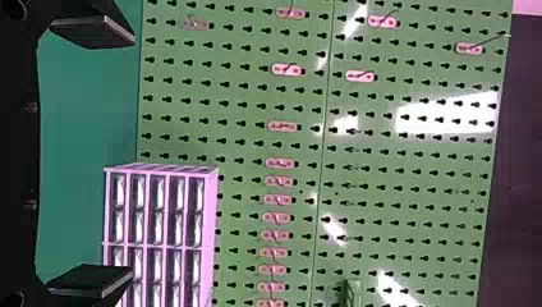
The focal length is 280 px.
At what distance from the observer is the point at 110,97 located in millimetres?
588

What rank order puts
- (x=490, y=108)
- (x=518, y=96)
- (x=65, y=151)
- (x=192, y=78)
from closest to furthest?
(x=65, y=151) < (x=192, y=78) < (x=490, y=108) < (x=518, y=96)

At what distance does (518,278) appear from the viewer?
34.72 inches

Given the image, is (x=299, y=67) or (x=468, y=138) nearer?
(x=299, y=67)

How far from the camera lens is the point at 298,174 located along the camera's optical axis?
75.3cm

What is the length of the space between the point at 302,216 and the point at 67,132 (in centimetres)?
56.4

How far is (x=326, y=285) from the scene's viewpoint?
2.554 ft

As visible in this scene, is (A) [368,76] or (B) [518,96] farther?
(B) [518,96]

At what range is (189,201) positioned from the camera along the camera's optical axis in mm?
601

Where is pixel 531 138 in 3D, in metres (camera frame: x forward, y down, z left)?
(0.844, -0.052, -0.805)

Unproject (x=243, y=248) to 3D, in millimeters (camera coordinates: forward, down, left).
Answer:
(760, 257, 74)

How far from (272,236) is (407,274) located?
16.34 inches

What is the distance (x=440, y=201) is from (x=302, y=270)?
0.44 meters

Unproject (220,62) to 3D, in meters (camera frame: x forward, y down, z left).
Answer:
(0.724, -0.246, 0.131)

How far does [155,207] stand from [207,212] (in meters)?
0.11

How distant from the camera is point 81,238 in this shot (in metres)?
0.52

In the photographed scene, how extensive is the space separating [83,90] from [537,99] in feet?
3.94

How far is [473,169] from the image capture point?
776 mm

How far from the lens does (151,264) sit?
60.8 cm

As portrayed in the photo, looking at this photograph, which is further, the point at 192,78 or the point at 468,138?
the point at 468,138

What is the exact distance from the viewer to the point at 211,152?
0.74 m

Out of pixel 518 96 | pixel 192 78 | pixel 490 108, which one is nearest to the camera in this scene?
pixel 192 78

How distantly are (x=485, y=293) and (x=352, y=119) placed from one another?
72.8cm
